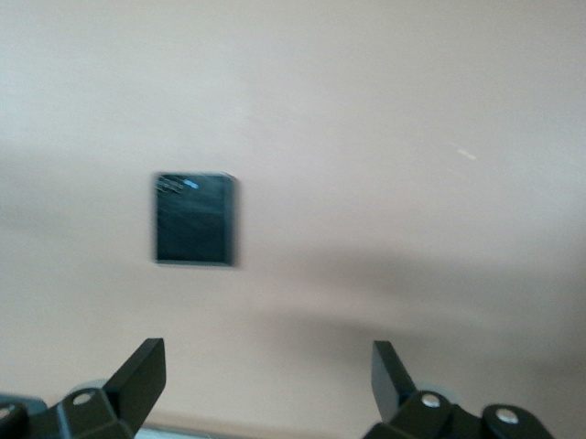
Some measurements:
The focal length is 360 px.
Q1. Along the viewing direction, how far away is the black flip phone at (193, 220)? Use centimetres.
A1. 32.7 cm

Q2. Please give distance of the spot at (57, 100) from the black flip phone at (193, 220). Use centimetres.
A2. 17.4 cm

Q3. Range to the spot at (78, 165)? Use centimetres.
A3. 33.5 cm

